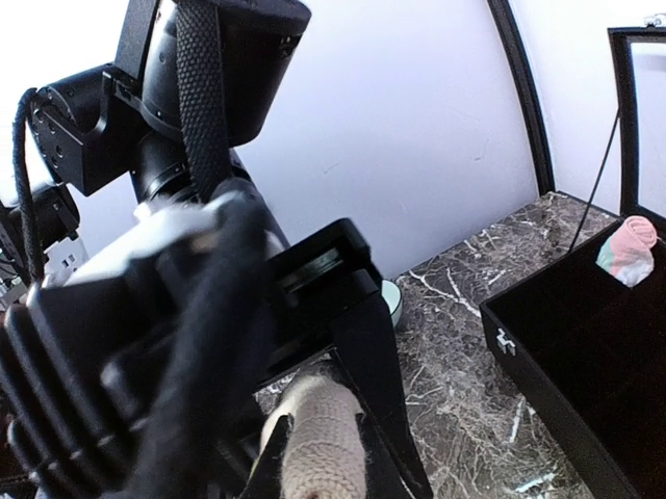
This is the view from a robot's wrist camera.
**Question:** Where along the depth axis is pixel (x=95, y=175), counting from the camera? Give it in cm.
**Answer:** 14.3 cm

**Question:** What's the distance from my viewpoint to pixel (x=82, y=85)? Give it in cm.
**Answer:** 12.8 cm

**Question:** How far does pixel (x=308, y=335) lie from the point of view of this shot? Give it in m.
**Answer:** 0.104 m

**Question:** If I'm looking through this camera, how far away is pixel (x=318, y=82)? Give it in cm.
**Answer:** 52.6 cm

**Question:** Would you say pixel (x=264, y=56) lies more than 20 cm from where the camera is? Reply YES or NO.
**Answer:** NO

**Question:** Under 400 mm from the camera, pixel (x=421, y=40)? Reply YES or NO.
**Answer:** NO

